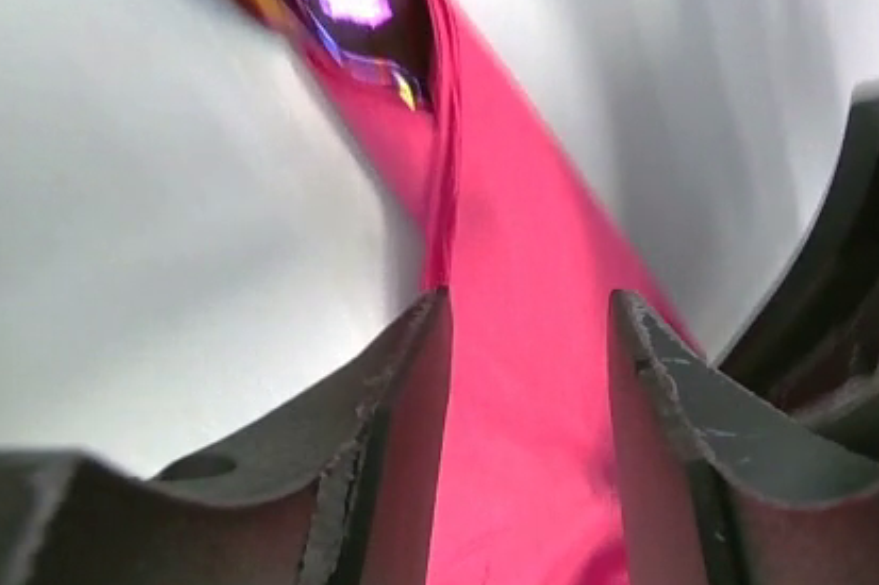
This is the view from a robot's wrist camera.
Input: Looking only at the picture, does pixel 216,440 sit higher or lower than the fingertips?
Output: lower
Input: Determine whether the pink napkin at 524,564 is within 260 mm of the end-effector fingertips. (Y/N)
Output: Y
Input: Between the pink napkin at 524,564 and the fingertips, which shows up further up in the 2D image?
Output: the fingertips
